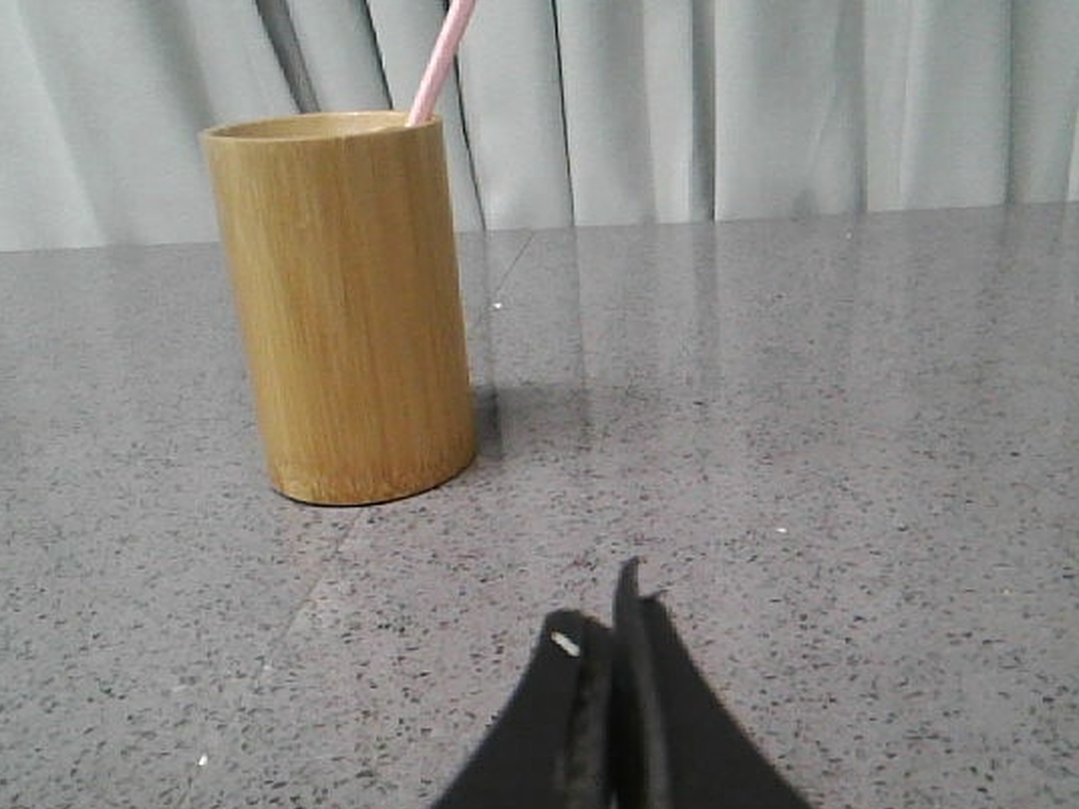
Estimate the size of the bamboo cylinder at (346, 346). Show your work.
True size: about 15.0 cm
Edge pixels: (319, 115), (365, 502)
Apparent size = sqrt((365 - 319)^2 + (502 - 115)^2) = 390 px
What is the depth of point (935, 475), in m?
0.352
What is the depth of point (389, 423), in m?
0.351
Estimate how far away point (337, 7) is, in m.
0.715
